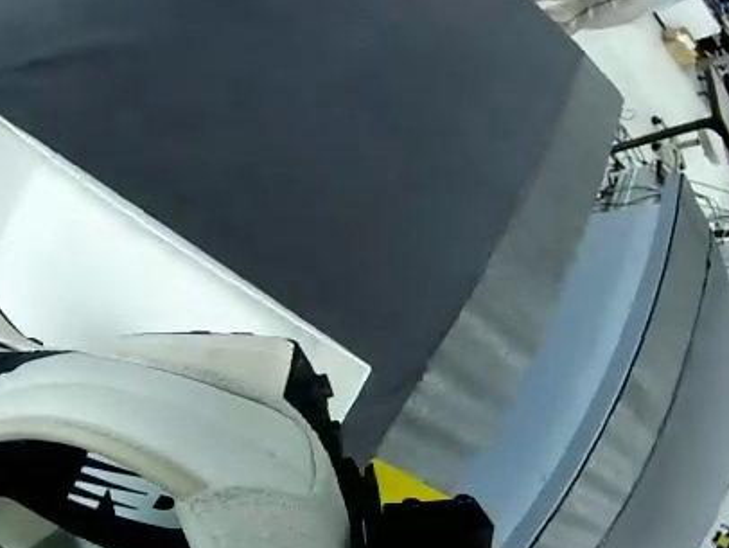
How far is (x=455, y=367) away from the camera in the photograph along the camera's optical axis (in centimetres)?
41.3

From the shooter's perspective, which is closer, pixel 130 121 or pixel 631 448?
pixel 130 121

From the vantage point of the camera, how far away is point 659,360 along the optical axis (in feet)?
1.840

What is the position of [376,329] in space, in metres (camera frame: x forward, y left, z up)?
(0.386, -0.012, -0.057)

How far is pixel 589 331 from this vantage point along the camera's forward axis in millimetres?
664

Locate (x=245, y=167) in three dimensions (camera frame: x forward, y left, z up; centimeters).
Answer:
(35.4, 11.6, 10.7)

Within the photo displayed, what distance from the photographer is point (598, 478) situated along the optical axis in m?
0.507

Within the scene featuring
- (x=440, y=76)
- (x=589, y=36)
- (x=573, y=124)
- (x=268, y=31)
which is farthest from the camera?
(x=589, y=36)

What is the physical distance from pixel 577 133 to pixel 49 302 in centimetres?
72.2

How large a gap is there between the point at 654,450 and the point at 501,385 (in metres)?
0.518

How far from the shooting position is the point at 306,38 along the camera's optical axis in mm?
377

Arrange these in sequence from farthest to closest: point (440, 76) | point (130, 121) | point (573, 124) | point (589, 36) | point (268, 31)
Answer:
1. point (589, 36)
2. point (573, 124)
3. point (440, 76)
4. point (268, 31)
5. point (130, 121)

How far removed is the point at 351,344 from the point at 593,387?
494mm

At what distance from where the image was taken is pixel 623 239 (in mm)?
715

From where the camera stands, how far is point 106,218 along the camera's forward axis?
30.8cm

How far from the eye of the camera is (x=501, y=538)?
1.694 feet

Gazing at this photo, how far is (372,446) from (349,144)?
324 millimetres

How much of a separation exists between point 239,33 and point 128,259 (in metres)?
0.279

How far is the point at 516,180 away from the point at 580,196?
0.132 meters

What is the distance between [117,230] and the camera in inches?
12.24

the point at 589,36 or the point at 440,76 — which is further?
the point at 589,36

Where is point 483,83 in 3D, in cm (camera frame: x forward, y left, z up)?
(44.5, -16.0, 25.7)

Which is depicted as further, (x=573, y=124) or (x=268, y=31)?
(x=573, y=124)
